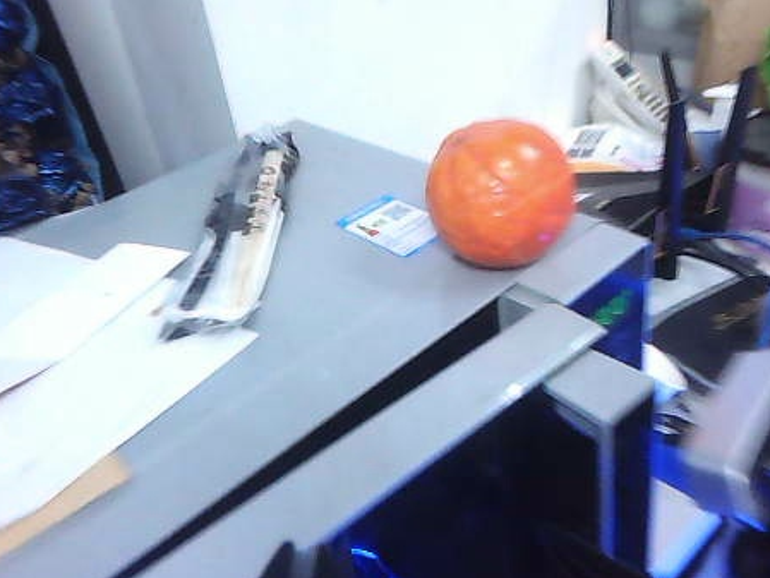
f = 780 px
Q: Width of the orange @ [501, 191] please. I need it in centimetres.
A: In reality, the orange @ [501, 191] is 7 centimetres wide.
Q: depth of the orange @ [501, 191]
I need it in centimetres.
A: The estimated depth of the orange @ [501, 191] from the camera is 37 centimetres.
